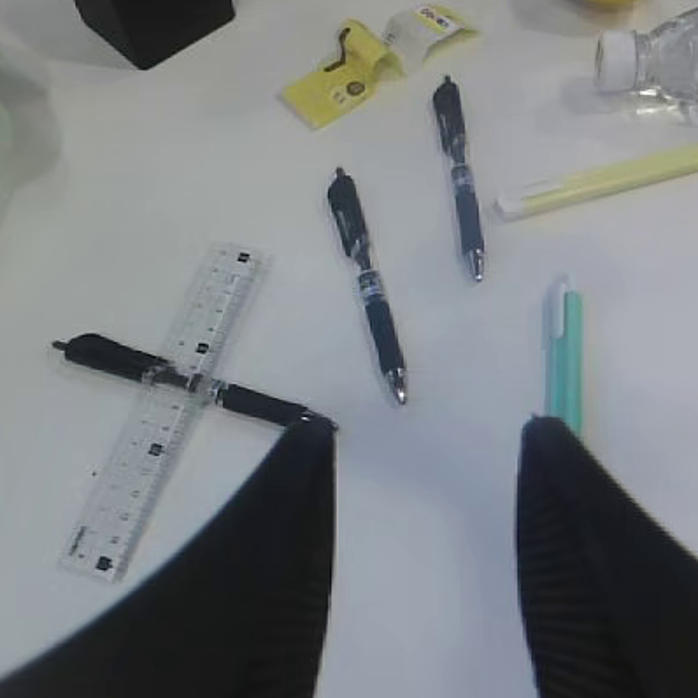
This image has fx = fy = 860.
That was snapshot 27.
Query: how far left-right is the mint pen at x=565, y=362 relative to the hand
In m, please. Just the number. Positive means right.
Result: 0.067
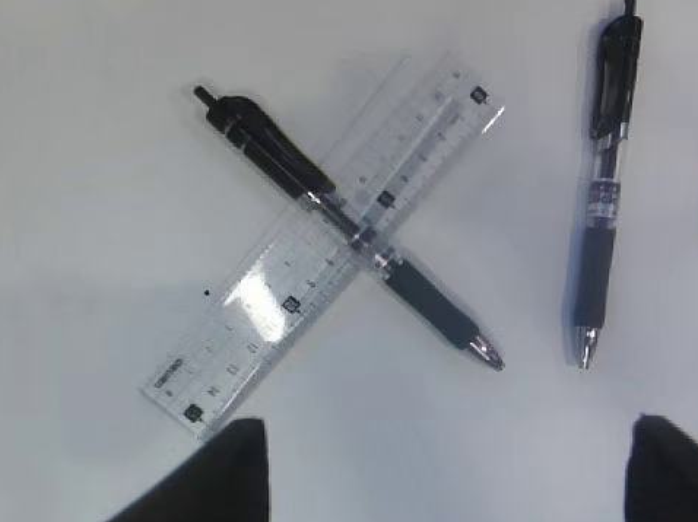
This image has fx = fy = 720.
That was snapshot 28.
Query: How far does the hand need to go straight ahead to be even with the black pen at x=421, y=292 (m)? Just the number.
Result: 0.140
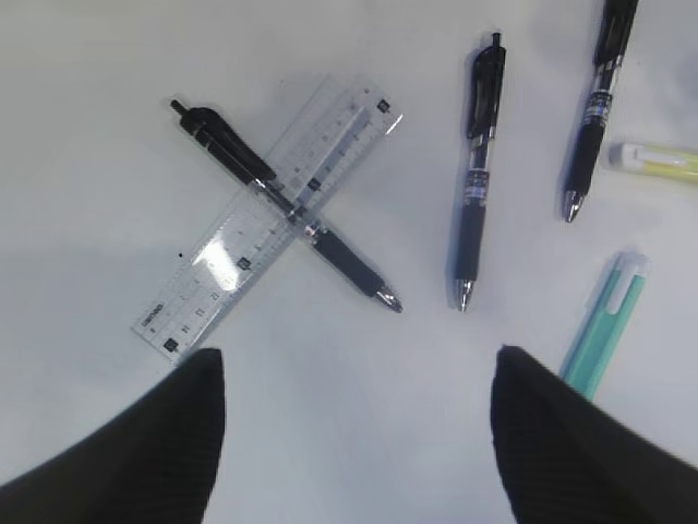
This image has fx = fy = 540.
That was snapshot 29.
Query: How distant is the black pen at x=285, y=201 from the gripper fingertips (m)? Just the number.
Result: 0.150
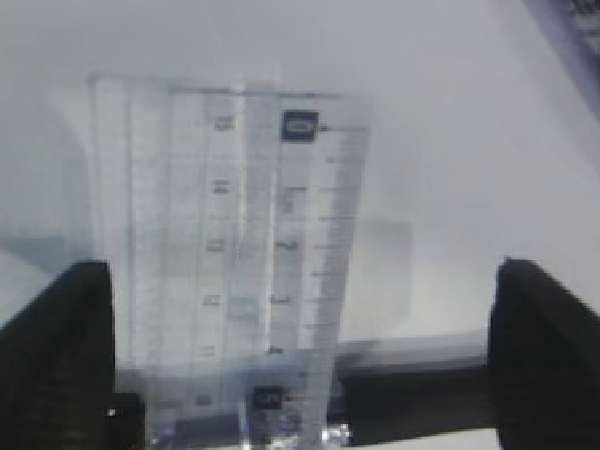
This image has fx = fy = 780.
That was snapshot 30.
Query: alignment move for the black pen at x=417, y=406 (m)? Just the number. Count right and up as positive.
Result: 0.020, -0.028
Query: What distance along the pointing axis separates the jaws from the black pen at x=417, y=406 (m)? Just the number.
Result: 0.012
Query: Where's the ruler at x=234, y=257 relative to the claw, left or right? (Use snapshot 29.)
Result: left
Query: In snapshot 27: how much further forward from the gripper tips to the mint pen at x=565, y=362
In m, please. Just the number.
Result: 0.249
